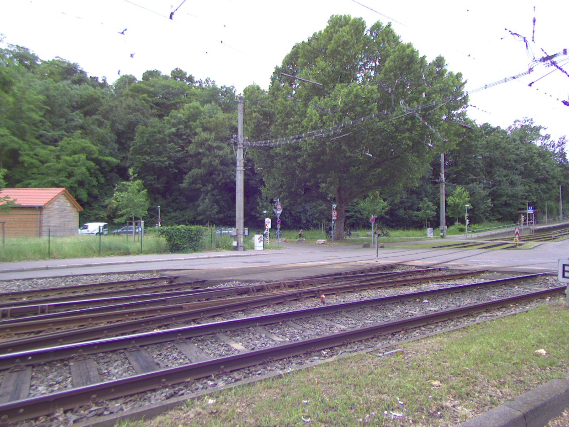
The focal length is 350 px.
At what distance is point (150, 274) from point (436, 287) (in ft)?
28.2

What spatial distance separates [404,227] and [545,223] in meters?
32.6

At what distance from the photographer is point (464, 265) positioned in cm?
1369

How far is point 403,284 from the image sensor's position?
10001 mm

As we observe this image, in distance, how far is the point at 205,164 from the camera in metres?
50.8

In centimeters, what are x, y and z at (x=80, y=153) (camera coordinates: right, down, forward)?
(-2831, -798, 4733)

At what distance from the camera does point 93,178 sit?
160ft

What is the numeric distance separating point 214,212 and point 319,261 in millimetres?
35945

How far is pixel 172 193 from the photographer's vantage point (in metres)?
54.3

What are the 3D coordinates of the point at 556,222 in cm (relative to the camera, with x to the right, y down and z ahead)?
(5322, 174, 7154)

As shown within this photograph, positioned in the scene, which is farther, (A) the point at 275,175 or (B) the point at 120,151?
(B) the point at 120,151

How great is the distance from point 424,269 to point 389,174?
2456 centimetres

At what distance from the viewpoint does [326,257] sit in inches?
660

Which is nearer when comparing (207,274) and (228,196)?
(207,274)

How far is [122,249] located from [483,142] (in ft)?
218

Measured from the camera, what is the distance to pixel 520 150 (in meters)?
71.8

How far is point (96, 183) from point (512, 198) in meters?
72.3

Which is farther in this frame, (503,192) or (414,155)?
(503,192)

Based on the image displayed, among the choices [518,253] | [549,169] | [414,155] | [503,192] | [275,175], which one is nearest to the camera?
[518,253]

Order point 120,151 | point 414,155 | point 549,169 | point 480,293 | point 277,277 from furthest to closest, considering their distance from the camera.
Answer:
point 549,169
point 120,151
point 414,155
point 277,277
point 480,293

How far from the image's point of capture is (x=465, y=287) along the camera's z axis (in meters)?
9.54

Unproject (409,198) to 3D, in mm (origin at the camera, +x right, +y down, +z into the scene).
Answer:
(21284, -2459, 61175)

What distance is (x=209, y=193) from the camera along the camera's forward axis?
50487 mm
